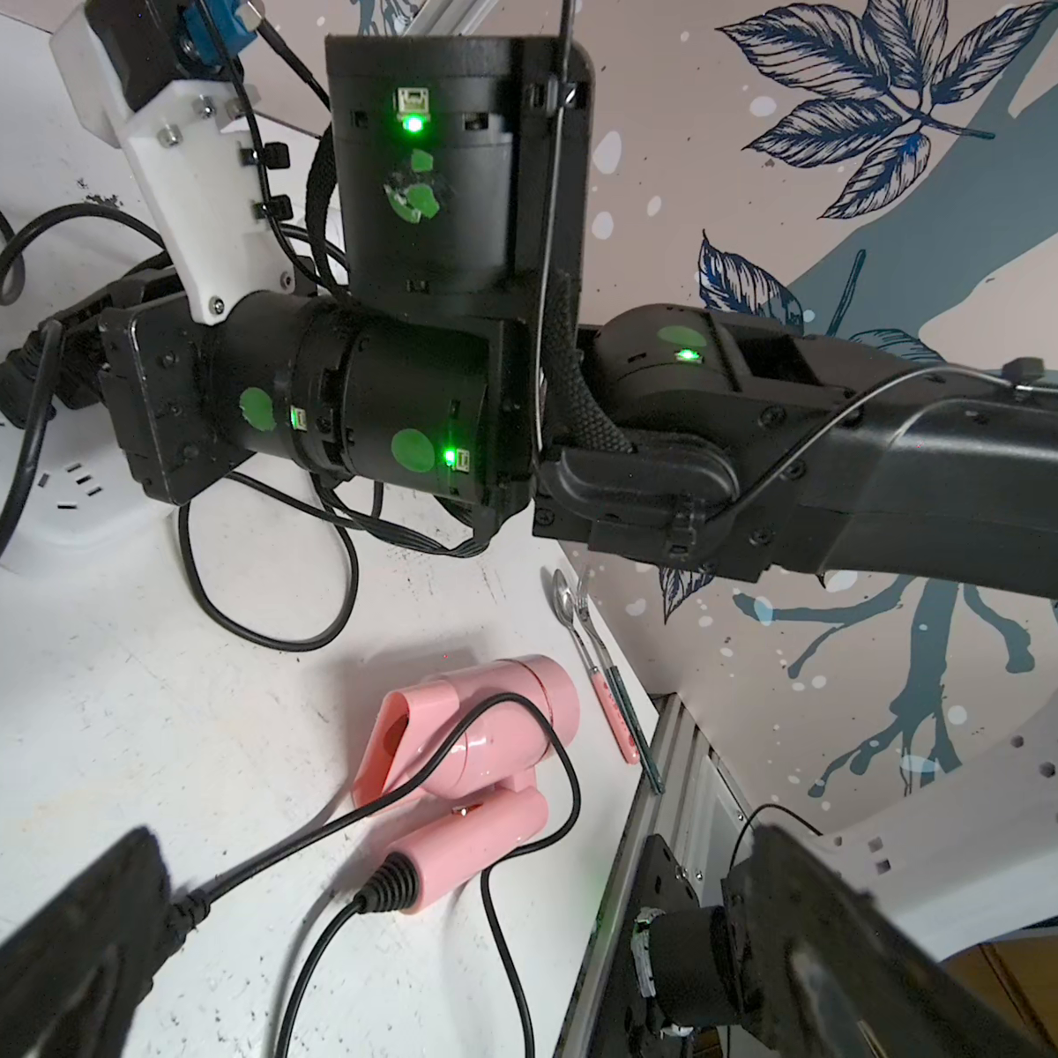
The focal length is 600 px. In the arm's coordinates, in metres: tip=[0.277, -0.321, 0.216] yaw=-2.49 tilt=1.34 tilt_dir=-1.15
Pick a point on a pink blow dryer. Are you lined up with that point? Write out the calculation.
Pink blow dryer: pixel (487, 773)
Where the gripper would land if it went straight down: (21, 1000)
Offset right in the picture ≈ 0.182 m
Offset up in the picture ≈ 0.110 m
Picture right, in the arm's axes = (cos(yaw), sin(yaw)) = (cos(-2.49), sin(-2.49)) = (-0.795, -0.606)
Picture up, in the arm's axes = (-sin(yaw), cos(yaw)) = (0.606, -0.795)
Move = offset right * picture right + offset up * picture up = 0.182 * (-0.795, -0.606) + 0.110 * (0.606, -0.795) = (-0.078, -0.198) m
Goal = tip + move = (0.277, -0.321) + (-0.078, -0.198) = (0.199, -0.519) m
Length of the move = sqrt((-0.078)^2 + (-0.198)^2) = 0.213 m
Lined up (within 0.02 m)? 0.213 >= 0.02, so no
